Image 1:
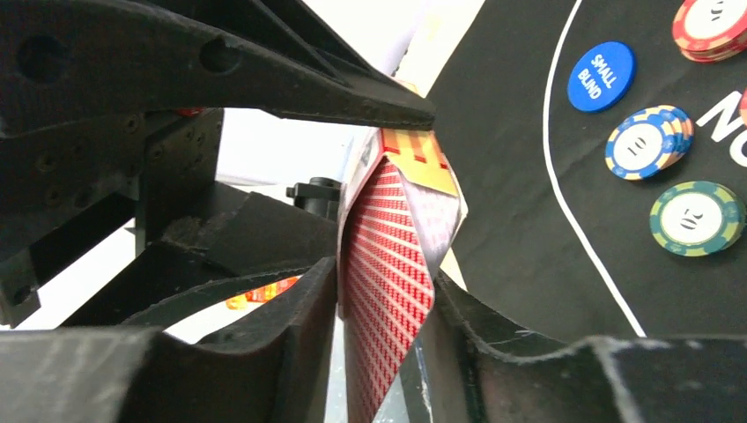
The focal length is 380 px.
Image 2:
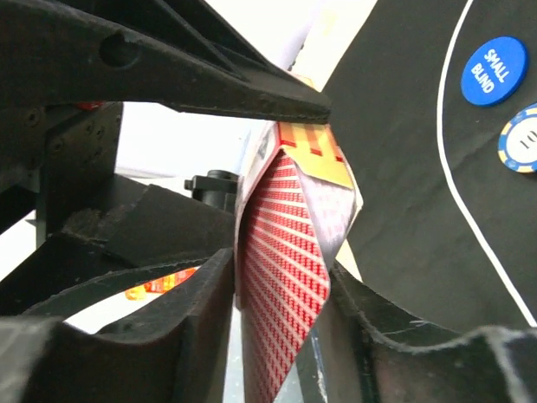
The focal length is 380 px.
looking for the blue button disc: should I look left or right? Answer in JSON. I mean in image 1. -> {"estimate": "right"}
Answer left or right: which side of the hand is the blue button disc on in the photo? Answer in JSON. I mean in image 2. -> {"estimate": "right"}
